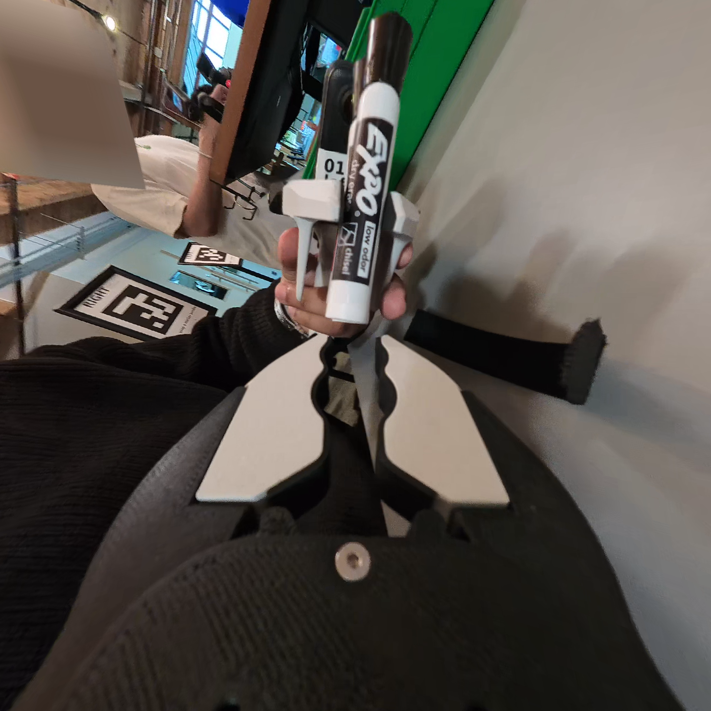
Q: 20 centimetres: is the black marker seen at (365, 184) farther than that from the camera?
A. No B. Yes
A: A
Q: Please determine how far apart the green bin seen at (419, 77) and the black strap seen at (500, 357) are.
A. 16.6 centimetres B. 33.0 centimetres C. 8.3 centimetres
A: B
Q: Looking at this photo, what's the depth of the spot at (194, 72)?
A. 469.3 centimetres B. 81.1 centimetres C. 145.6 centimetres D. 261.4 centimetres
A: A
Q: The green bin seen at (419, 77) or the cream shirt seen at (165, 184), which one's closer?
A. the cream shirt B. the green bin
A: B
Q: How far would I have to move to get from the cream shirt seen at (165, 184) to the white table seen at (577, 192) in a straight line?
A. 109.8 centimetres B. 190.5 centimetres
A: A
Q: What is the distance between the camera and the spot at (439, 152)?
A. 29.2 centimetres B. 14.6 centimetres C. 116.1 centimetres D. 58.2 centimetres
A: A
